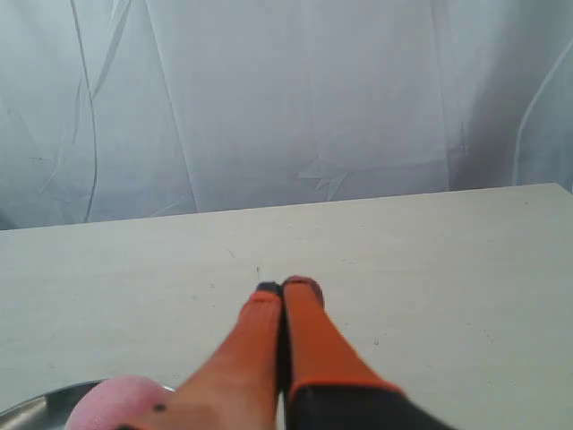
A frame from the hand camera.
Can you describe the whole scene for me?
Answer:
A gripper with orange-red fingers reaches over a mostly bare, pale table. At the lower left is part of a metal container with a rounded pink object at it. A light grey or white sheet hangs behind the table.
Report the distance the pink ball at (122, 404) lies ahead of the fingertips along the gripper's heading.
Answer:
0.133 meters
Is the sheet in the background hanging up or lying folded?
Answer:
The sheet is hanging up.
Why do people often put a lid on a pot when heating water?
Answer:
A lid keeps the heat in, so the water boils sooner.
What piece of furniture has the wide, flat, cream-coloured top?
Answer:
Table
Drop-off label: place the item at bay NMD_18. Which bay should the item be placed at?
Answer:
The item should be placed at bay NMD_18.
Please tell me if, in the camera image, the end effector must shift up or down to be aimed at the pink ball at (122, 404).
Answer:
Down
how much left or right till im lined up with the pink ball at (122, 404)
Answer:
0.108 meters to the left
